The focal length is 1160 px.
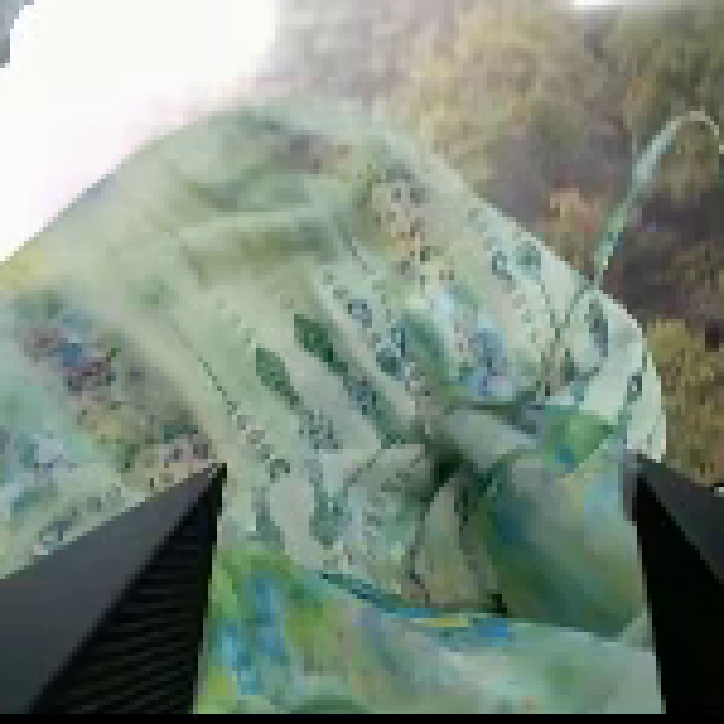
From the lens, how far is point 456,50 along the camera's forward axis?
703 mm

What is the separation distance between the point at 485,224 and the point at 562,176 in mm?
105

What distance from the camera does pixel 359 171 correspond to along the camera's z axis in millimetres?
648

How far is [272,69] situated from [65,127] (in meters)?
0.125

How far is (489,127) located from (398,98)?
6.4 cm

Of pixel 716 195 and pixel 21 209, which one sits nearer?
pixel 21 209

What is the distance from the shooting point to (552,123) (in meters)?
0.730

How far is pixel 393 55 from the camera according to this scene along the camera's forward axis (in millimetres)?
681

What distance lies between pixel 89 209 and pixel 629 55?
390 millimetres

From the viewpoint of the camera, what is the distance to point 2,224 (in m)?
0.564

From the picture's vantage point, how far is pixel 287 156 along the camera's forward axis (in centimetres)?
63.4

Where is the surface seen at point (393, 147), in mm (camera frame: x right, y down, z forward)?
(18, -122, 656)

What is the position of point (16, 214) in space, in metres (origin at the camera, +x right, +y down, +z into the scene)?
(-0.168, -0.072, 0.567)

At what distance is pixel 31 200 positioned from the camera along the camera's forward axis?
0.572 meters

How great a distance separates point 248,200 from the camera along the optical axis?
0.605m

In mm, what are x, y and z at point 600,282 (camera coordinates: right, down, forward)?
(152, -51, 732)

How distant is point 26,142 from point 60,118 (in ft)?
0.072

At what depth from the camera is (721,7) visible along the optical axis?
0.809 metres

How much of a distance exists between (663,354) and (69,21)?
41.6cm
